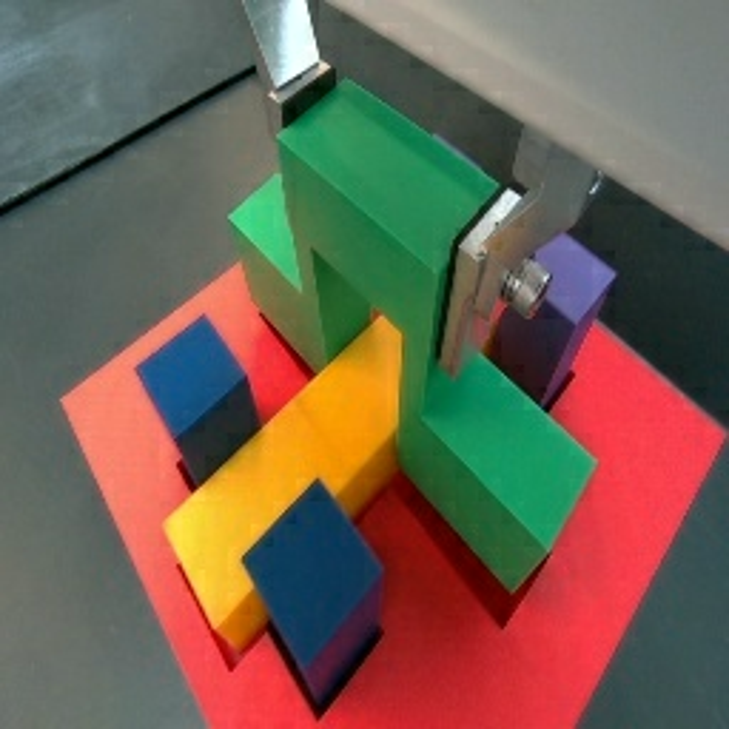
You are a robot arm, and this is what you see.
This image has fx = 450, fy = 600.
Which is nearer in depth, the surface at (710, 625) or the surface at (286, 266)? surface at (286, 266)
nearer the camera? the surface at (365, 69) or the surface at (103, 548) surface at (103, 548)
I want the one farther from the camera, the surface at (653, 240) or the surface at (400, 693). surface at (653, 240)
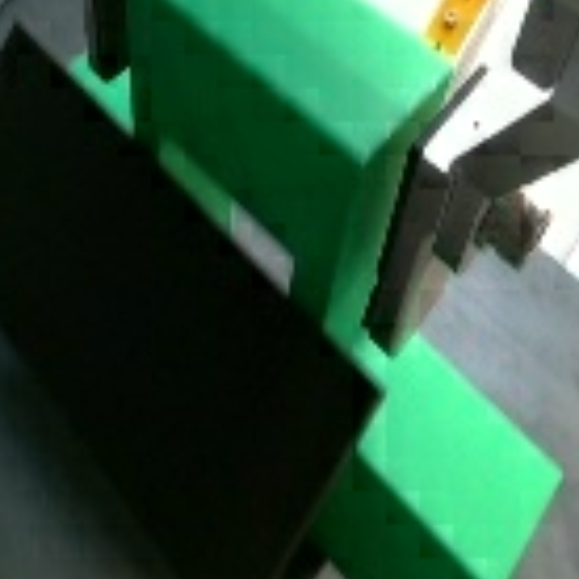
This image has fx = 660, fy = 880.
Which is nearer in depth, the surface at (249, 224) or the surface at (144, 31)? surface at (144, 31)
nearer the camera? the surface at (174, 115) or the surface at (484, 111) surface at (484, 111)
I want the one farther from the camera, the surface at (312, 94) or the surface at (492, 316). surface at (492, 316)
